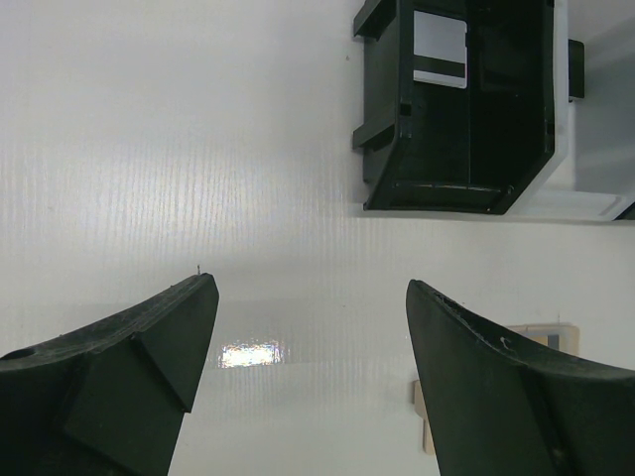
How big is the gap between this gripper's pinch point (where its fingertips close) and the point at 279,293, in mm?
140

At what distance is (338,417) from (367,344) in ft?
0.197

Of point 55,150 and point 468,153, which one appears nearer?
point 55,150

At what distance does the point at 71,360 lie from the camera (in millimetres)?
69

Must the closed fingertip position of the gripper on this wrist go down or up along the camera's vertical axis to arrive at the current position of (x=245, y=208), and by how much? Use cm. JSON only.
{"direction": "up", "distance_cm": 4.0}

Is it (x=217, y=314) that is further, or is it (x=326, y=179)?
(x=326, y=179)

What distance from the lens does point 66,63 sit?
0.247 m

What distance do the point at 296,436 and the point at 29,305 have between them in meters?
0.201

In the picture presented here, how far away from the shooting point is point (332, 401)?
29.7 cm

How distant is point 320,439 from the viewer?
29.4cm

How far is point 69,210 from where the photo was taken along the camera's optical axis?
24.7cm

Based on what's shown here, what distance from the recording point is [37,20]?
0.798 feet

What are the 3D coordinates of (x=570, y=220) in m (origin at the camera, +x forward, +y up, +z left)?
(0.364, 0.020, -0.235)

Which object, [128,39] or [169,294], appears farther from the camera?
[128,39]

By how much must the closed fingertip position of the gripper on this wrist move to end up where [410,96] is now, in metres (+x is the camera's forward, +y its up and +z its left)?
(0.080, 0.102, -0.057)

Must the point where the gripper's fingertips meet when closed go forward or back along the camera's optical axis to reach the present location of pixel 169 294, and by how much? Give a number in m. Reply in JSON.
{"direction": "back", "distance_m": 0.030}

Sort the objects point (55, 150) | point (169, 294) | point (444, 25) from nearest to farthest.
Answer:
1. point (169, 294)
2. point (55, 150)
3. point (444, 25)

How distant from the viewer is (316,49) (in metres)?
0.294

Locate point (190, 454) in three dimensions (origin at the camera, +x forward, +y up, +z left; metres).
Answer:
(0.267, -0.148, 0.091)

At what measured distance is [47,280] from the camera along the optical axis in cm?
24.3

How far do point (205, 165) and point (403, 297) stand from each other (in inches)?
7.18

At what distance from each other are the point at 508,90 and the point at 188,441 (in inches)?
13.55

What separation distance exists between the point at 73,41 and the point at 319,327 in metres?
0.256

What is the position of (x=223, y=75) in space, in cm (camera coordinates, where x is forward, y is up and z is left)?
(27.5, 11.8, 7.0)

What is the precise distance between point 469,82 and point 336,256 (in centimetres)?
18.8

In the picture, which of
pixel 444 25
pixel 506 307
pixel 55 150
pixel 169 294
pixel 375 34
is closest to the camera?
pixel 169 294

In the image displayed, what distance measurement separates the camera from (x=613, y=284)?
0.381m
